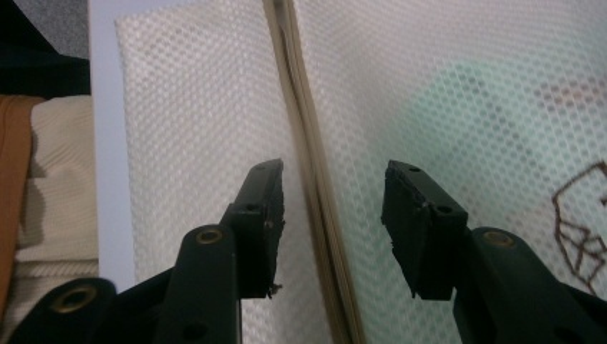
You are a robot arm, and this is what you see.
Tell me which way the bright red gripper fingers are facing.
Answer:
The gripper fingers are black, not red.
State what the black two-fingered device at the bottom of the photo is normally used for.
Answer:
It is normally used for gripping and holding objects.
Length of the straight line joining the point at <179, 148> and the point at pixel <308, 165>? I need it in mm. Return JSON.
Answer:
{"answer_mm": 60}
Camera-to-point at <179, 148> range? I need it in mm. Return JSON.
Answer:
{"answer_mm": 143}
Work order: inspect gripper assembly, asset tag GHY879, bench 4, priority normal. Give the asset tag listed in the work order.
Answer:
The asset tag listed is GHY879.
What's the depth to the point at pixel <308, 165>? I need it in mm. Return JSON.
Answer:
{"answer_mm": 140}
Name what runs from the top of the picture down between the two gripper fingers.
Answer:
A long, narrow tan strip
